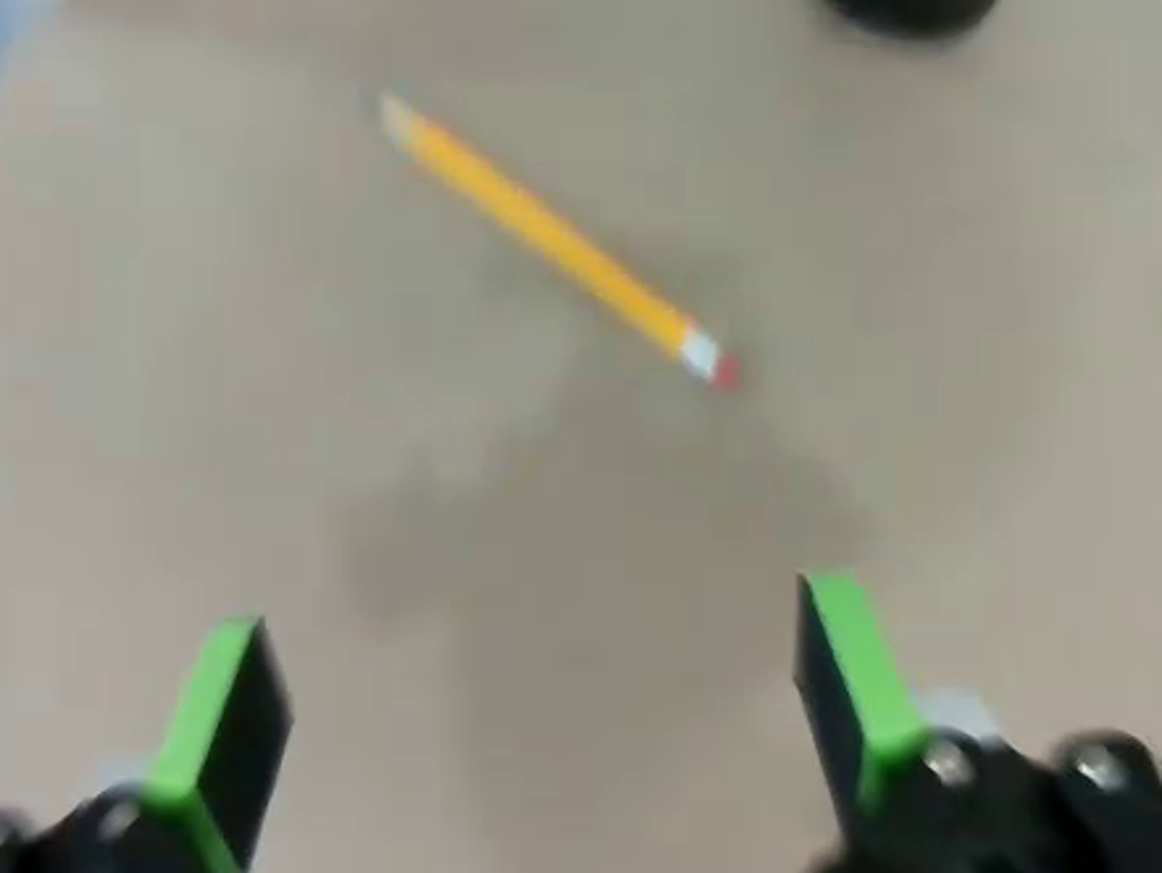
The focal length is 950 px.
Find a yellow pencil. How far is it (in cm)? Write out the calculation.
Position in the image: (445, 156)
Opposite edges: (381, 106), (736, 378)
Apparent span = sqrt((736 - 381)^2 + (378 - 106)^2) = 447 px
Real span ≈ 15.5 cm
Depth = focal length * real span / apparent span = 950 * 15.5 / 447 = 32.9 cm
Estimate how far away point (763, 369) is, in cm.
31.0
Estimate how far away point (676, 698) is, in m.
0.309
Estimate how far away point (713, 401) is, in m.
0.311
